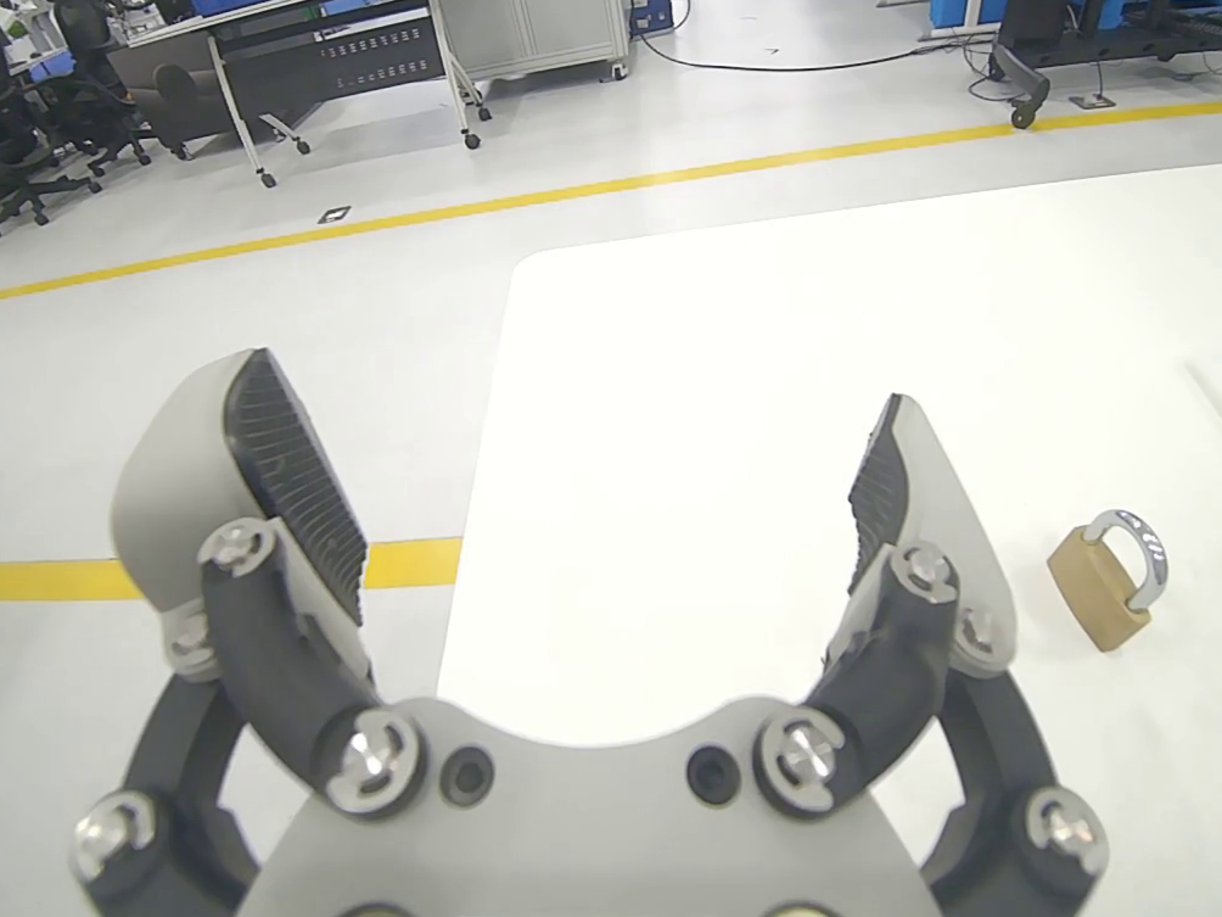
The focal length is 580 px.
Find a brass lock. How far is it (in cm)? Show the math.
Location: (1096, 586)
Endpoints: (1084, 528), (1147, 623)
Size in the image = sqrt((1147 - 1084)^2 + (623 - 528)^2) = 114 px
Actual size ≈ 4.3 cm
Distance from the camera = focal length * actual size / size in the image = 580 * 4.3 / 114 = 21.9 cm
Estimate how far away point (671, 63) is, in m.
3.010
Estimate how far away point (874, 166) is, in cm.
193.9
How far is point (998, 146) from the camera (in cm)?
187.3
